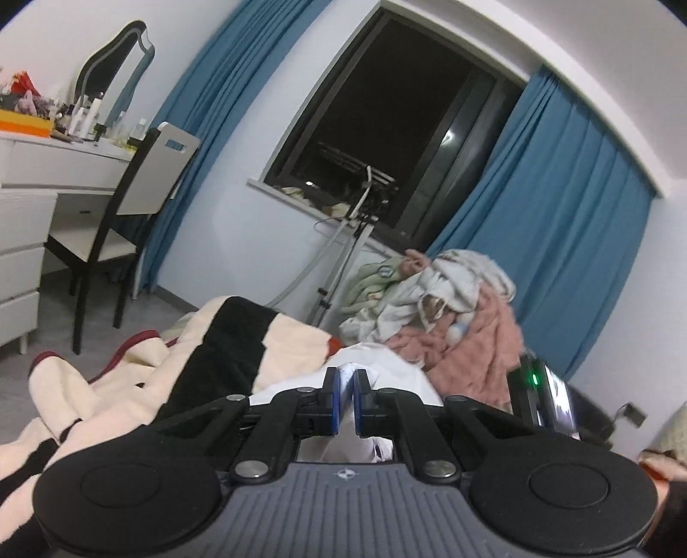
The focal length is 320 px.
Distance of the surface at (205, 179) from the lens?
1.59 m
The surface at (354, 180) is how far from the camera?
1.75 m
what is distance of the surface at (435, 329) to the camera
1.28 m
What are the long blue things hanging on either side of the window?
Curtains
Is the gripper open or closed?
The gripper looks closed, or very nearly so, with its two fingertips close together.
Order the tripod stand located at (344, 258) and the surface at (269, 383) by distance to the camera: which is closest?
The surface at (269, 383)
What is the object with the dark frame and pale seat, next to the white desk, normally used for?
It is used for sitting on.
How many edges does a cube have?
A cube has twelve edges.
